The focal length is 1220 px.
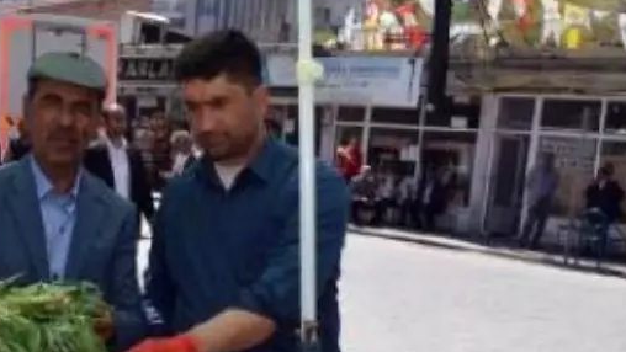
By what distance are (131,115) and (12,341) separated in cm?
3314

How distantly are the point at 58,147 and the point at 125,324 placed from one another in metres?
0.51

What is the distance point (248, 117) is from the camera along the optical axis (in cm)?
322

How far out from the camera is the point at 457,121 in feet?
90.9

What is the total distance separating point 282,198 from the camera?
3.28m

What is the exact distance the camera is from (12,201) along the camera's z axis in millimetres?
3155

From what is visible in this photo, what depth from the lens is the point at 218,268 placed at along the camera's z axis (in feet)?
10.8

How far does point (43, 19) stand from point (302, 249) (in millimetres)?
17850

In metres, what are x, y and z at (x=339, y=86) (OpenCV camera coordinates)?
(0.60, -2.11, 29.36)

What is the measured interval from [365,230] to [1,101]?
10.6 meters

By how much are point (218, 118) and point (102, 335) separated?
781 millimetres

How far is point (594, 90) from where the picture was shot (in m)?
24.7

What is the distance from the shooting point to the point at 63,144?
123 inches

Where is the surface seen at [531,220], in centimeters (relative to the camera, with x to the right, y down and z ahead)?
(449, 95, 2578)

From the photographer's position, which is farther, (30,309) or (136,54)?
(136,54)

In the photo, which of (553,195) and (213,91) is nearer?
(213,91)

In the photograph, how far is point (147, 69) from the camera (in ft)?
109

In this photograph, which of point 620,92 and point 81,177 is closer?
point 81,177

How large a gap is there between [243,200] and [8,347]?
120 centimetres

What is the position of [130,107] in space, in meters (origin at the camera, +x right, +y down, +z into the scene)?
(-5.36, -2.01, 35.55)

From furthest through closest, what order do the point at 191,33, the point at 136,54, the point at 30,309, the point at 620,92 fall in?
the point at 191,33
the point at 136,54
the point at 620,92
the point at 30,309

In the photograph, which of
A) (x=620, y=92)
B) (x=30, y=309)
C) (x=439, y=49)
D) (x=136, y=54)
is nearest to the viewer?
(x=30, y=309)

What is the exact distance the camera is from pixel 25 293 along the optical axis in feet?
8.02
